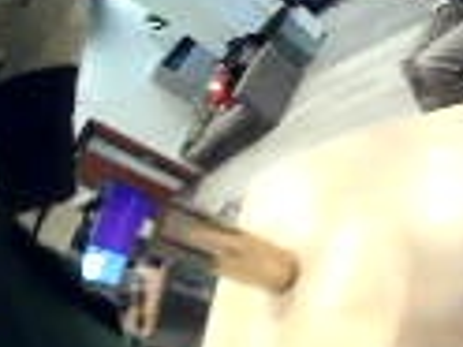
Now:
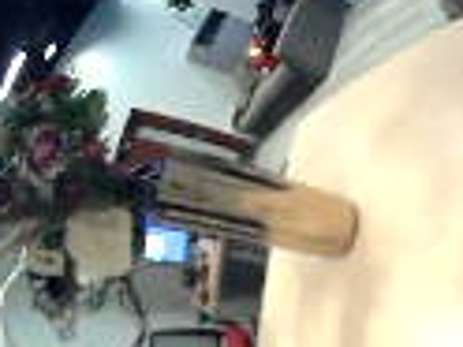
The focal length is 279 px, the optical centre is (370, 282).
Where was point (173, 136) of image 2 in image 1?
[120, 152]
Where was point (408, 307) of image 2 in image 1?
[329, 332]
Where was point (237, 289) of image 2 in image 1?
[170, 318]
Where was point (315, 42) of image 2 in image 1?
[273, 90]
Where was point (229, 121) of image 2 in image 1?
[177, 148]
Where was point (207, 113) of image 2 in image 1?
[158, 137]
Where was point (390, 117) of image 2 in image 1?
[328, 193]
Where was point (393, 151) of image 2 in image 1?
[328, 220]
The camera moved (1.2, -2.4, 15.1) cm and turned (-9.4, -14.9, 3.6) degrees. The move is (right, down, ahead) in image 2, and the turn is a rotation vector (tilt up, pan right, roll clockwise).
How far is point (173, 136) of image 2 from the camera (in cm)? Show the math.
In image 1: (120, 152)
Lens distortion: too large to triangulate
Depth ≈ 287.5 cm
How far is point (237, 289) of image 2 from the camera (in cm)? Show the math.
In image 1: (170, 318)
Lens distortion: too large to triangulate
Depth ≈ 237.4 cm
